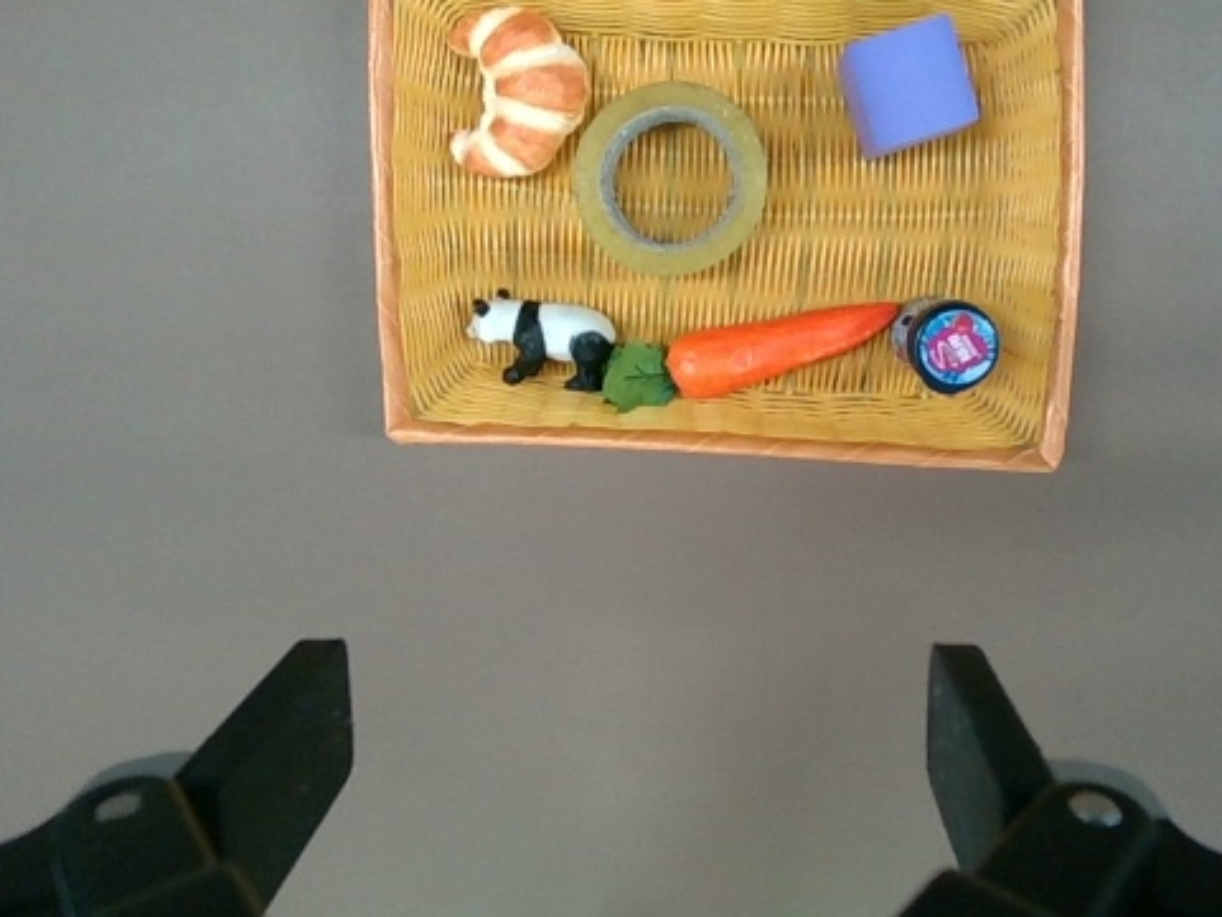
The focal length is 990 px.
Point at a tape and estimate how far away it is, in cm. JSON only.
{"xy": [656, 105], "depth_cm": 56.9}
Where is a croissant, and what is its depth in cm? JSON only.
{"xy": [537, 85], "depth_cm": 55.3}
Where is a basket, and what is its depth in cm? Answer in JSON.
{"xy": [966, 217], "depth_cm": 59.7}
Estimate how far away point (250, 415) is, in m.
0.633
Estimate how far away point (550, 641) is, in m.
0.644
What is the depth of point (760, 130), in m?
0.602
